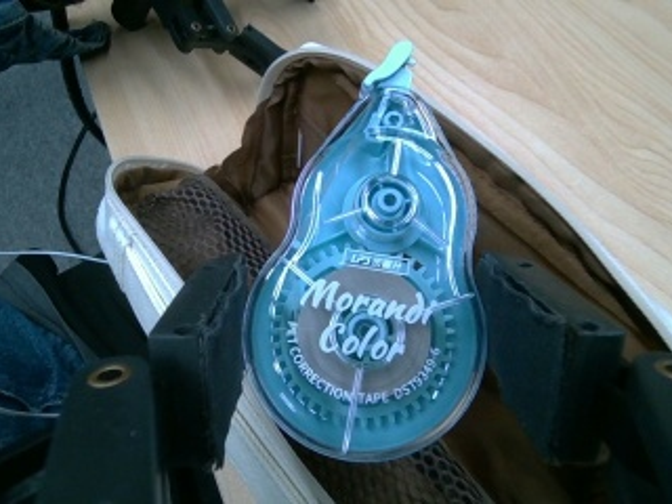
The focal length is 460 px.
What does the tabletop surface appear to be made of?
It appears to be made of wood or a wood-effect laminate.
Please estimate how far the surface at (481, 57) lies from the surface at (240, 276). Reply in plain English.
Just about 27 centimetres.
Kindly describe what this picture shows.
A teal correction tape dispenser is positioned between the dark jaws of a gripper, above an open pouch with a brown lining that rests on a light wood-grain surface.
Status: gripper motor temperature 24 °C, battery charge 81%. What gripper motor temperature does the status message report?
24 °C
Looking at this photo, what's the depth of the surface at (668, 341)? Reply in plain English.
Somewhere near 11 centimetres.
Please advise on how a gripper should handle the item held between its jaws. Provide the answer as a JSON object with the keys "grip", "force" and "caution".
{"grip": "hold the body by its opposite sides", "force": "gentle to moderate", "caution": "avoid squeezing hard enough to crack the clear casing and avoid pressing on the tip"}
